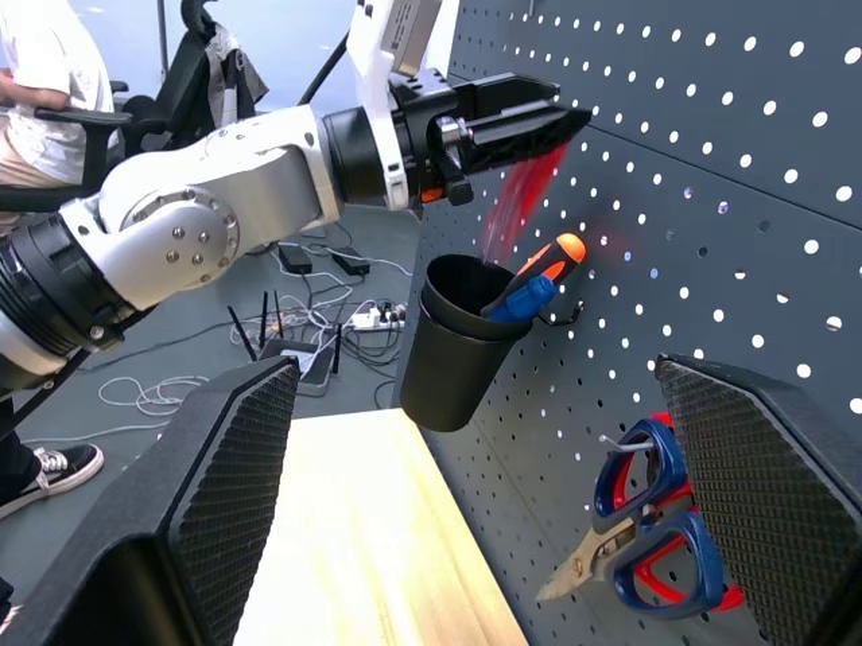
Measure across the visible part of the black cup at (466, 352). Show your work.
True size ≈ 12.1 cm
Edges: (450, 430), (486, 263)
Apparent size = √((486 − 450)² + (430 − 263)²) = 171 px
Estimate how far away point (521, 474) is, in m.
0.430
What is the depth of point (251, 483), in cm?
7.8
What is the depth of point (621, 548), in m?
0.245
